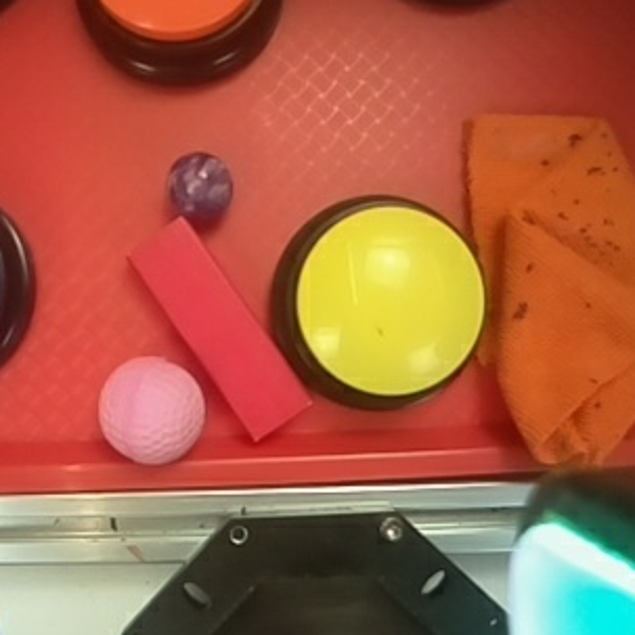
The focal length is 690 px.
If x were measured leftward from the right edge, which of the pink ball located at (149, 409) and the image centre would have the higher x, the object or the centre?
Answer: The object.
Suppose two copies of the pink ball located at (149, 409) slid sideways at the same speed in opposite directions. Which way, right or left, is the one that exits the photo last going?
Answer: Right.
After rotating this photo by 360 degrees, is the small purple ball located at (200, 189) to the left or right of the yellow button located at (388, 302)?
Answer: Left.
